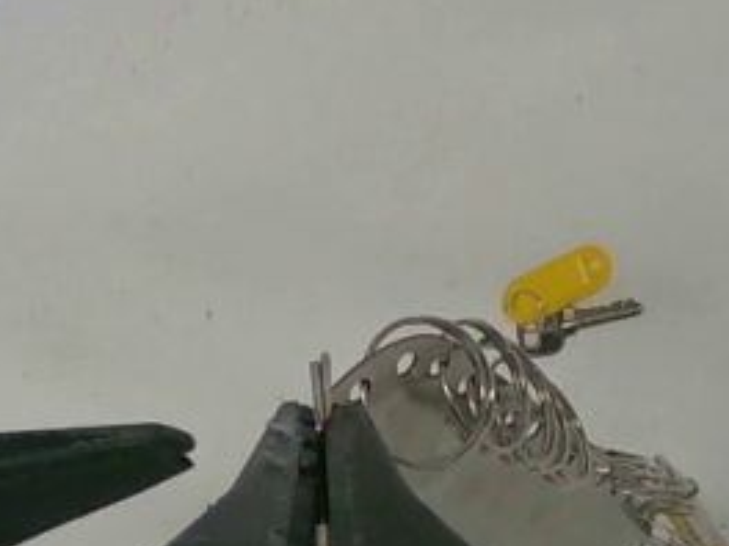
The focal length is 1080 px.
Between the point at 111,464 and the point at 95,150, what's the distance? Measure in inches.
~19.0 inches
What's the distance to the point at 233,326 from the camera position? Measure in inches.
~20.9 inches
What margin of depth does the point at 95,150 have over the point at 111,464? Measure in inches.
~18.0 inches
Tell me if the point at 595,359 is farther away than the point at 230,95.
no
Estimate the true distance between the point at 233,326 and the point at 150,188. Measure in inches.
~4.5 inches
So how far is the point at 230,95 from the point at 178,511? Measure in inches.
~9.0 inches
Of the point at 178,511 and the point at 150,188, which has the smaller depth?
the point at 178,511
